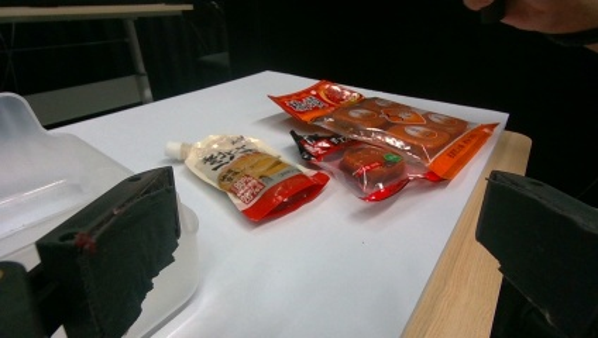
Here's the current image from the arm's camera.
Q: Tell me which of the point at (138, 209) and the pouch at (247, 172) sits nearer to the lens.
A: The point at (138, 209)
Q: Tell me which of the container at (43, 183) and the point at (99, 159) sits nearer to the lens.
A: The point at (99, 159)
Q: Tell me which of the point at (334, 137) and the point at (237, 197) sits nearer to the lens.
A: The point at (237, 197)
Q: Tell me which of the point at (265, 145) and the point at (68, 213) sits nearer to the lens.
A: The point at (68, 213)
